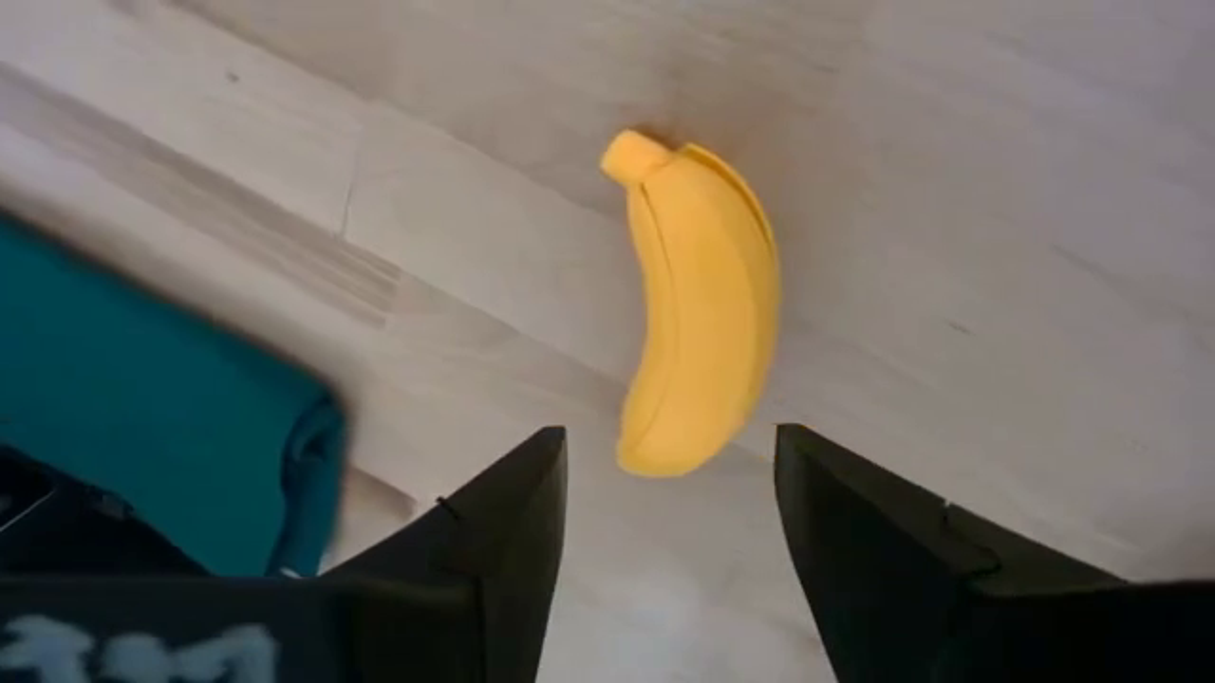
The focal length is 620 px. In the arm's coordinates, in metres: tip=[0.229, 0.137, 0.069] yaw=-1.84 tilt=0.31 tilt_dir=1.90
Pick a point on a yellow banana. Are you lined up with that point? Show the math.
Yellow banana: at (693, 302)
Going straight down, the gripper lands at: (705, 320)
Gap right in the image ≈ -0.003 m
Gap up in the image ≈ 0.004 m
Image right, in the arm's axes = (cos(yaw), sin(yaw)) = (cos(-1.84), sin(-1.84)) = (-0.266, -0.964)
Image up, in the arm's axes = (-sin(yaw), cos(yaw)) = (0.964, -0.266)
Move = gap right × image right + gap up × image up = -0.003 × (-0.266, -0.964) + 0.004 × (0.964, -0.266) = (0.005, 0.002) m
New position = tip + move = (0.229, 0.137) + (0.005, 0.002) = (0.234, 0.139) m
Distance to move = √(0.005² + 0.002²) = 0.005 m
Lined up (within 0.02 m)? 0.005 < 0.02, so yes
